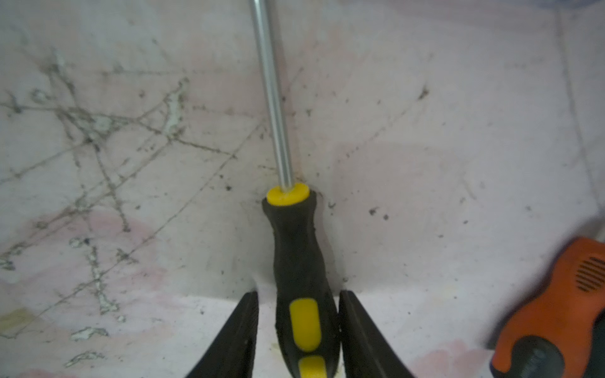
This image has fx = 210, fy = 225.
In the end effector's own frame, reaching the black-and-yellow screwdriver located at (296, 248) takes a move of 1 mm left, 36 mm up and 5 mm back.
